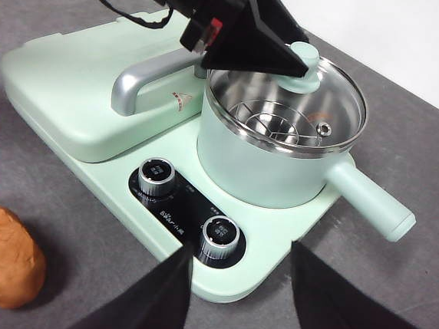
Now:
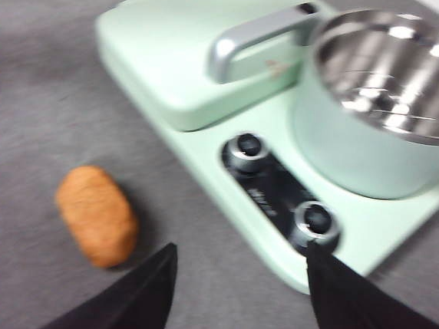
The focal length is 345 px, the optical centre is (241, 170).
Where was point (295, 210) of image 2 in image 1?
[203, 226]
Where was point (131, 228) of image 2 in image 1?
[38, 265]
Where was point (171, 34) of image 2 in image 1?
[75, 72]
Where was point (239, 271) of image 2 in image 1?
hidden
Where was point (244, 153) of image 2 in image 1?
[153, 179]
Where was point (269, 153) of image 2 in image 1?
[177, 177]
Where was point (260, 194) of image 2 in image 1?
[168, 215]
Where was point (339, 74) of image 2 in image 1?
[236, 103]
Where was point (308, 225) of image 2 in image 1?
[211, 238]
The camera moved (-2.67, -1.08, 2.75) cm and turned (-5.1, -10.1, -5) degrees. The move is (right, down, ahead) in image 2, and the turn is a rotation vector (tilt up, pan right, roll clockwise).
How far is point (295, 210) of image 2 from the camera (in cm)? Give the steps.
In image 1: (203, 226)
Lens distortion: small
Without the rotation = (203, 226) rotated by (5.1, 10.1, 5) degrees = (261, 194)
Shift in x = 261 - 295 = -34 px
Pixels from centre = 261 - 241 = 20 px
Depth = (focal length × move right - pixels from centre × move ahead) / shift = (345 × (-2.67) - 20 × 2.75) / (-34) = (-921.15 - 55) / (-34) = -976.15 / (-34) = 28.7 cm
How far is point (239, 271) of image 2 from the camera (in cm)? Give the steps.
In image 1: hidden, so can't triangulate
Depth by eye ≈ 31.3 cm
